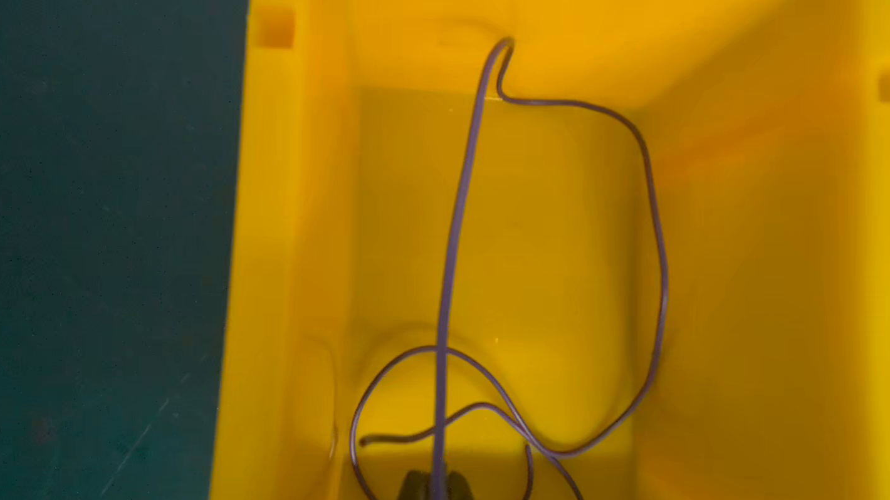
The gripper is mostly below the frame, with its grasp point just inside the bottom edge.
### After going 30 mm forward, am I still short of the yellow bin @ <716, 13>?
Yes

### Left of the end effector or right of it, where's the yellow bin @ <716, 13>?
right

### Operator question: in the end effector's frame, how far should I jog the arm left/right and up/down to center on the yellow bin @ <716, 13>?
Right by 65 mm, then up by 91 mm

